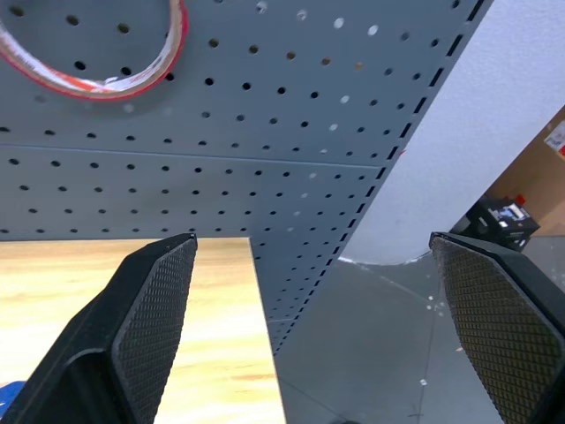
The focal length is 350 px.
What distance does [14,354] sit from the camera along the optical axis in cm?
23.5

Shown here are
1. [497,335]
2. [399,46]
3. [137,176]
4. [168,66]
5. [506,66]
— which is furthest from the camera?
[506,66]

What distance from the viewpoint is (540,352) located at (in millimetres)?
62

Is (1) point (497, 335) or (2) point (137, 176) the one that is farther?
(2) point (137, 176)

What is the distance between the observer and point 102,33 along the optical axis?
183 millimetres

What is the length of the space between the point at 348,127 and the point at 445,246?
0.195 m

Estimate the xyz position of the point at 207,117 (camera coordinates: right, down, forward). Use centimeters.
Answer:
(-4.8, -6.6, 24.0)

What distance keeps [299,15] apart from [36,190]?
0.222 meters

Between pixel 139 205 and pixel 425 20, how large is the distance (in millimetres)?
251

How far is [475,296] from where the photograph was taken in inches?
3.25

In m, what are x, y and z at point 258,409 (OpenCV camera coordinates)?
(-0.014, 0.141, 0.248)

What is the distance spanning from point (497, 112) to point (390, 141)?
20.94 inches

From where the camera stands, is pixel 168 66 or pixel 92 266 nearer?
pixel 168 66

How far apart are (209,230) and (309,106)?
0.155 metres

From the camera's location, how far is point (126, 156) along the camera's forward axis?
0.251 metres

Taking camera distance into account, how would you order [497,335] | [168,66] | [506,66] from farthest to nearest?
[506,66], [168,66], [497,335]

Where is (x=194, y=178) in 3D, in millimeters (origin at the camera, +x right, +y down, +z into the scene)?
(-67, -27, 281)

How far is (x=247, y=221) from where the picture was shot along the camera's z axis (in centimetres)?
33.9

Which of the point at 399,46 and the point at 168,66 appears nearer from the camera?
the point at 168,66

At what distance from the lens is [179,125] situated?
0.788 ft

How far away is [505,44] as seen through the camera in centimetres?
57.5

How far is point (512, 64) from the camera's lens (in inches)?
23.79

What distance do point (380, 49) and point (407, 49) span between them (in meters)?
0.021
